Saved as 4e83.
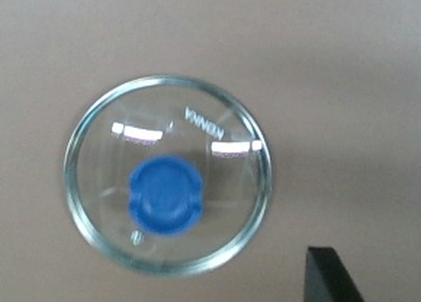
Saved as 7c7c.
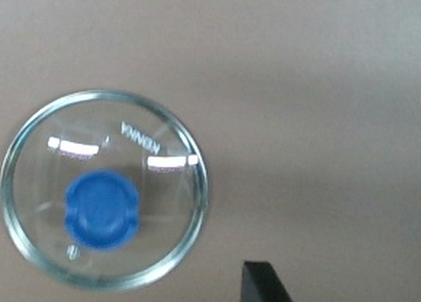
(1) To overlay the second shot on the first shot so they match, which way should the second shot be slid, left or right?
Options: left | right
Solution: right
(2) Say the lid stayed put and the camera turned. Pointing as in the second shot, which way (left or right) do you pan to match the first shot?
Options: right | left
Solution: left
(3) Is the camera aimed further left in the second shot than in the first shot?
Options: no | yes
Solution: no
